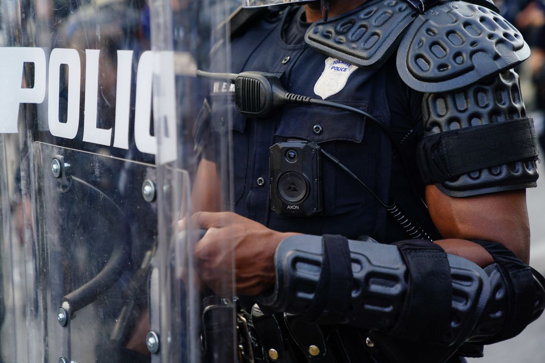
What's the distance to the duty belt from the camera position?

The camera is 1.205 metres from the duty belt.

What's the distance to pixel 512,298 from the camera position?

The camera is 1.074 metres from pixel 512,298.

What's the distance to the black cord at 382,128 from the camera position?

The camera is 1.149 metres from the black cord at 382,128.

